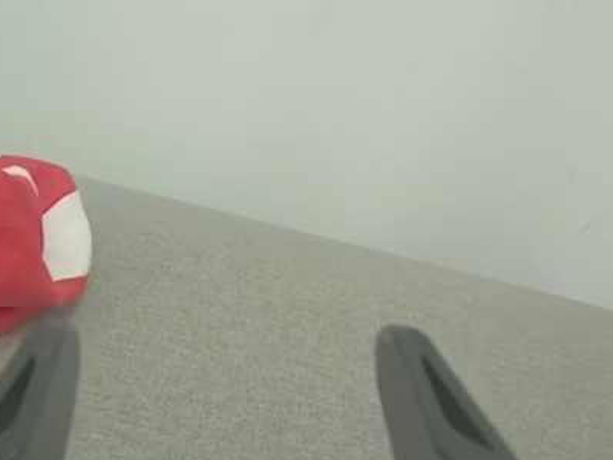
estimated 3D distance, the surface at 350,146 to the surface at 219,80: 4.9 inches
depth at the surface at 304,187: 26.2 inches
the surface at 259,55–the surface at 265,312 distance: 12.5 inches
